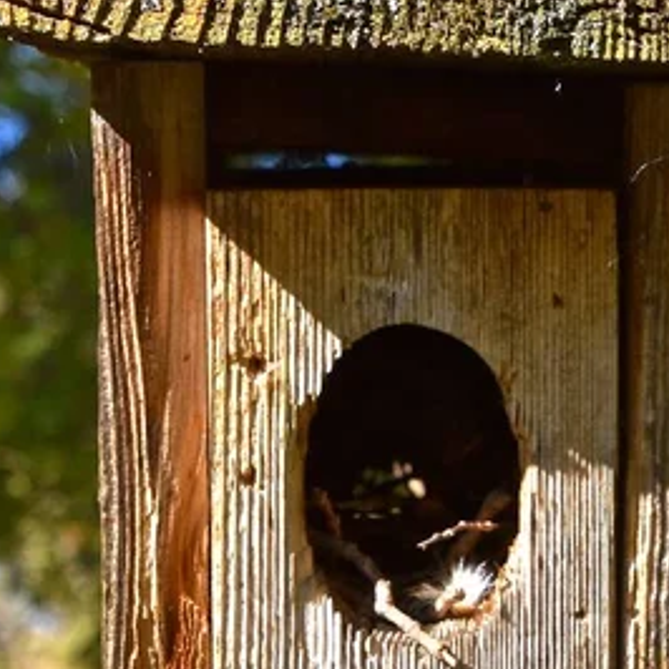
Input: Any idea how wide the dark hole opening is, in m? Round it.
Output: 0.05 metres
Input: What's the z-distance of the weathered wood plank @ <418, 3> from the camera, in m? Round it.
Output: 0.42 metres
Input: Give me the depth of the dark hole opening. I need it in m. Round it.
Output: 0.58 metres
